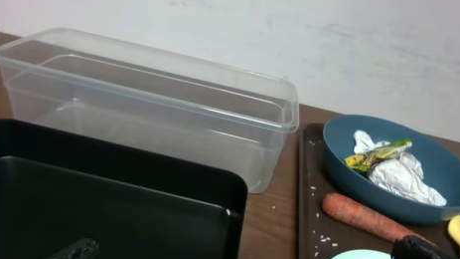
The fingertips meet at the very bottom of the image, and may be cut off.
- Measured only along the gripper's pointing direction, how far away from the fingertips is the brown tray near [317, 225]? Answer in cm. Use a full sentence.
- In the gripper's forward direction, the gap from the tips to the brown tray near [317, 225] measures 19.9 cm.
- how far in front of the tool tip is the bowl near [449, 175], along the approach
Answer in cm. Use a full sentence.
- Depth-wise, along the approach, the bowl near [449, 175] lies in front of the fingers by 29.6 cm.
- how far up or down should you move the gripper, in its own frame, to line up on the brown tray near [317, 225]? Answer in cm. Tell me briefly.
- The gripper should go 16.1 cm down.
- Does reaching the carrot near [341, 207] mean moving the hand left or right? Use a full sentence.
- With respect to the fingers, the carrot near [341, 207] is located on the right.
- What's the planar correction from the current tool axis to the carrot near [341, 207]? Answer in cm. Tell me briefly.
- Move 10.3 cm to the right and 14.5 cm down.
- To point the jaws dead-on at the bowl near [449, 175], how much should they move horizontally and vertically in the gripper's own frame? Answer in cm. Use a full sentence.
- It's 27.4 cm to the right and 16.0 cm down in the gripper's frame.
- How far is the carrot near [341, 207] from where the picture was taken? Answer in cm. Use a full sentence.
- In camera coordinates, the carrot near [341, 207] has a depth of 34.6 cm.
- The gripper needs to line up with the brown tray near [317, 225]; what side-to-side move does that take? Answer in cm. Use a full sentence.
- Seen from the wrist camera, the brown tray near [317, 225] is offset from the fingertips by 7.7 cm to the right.
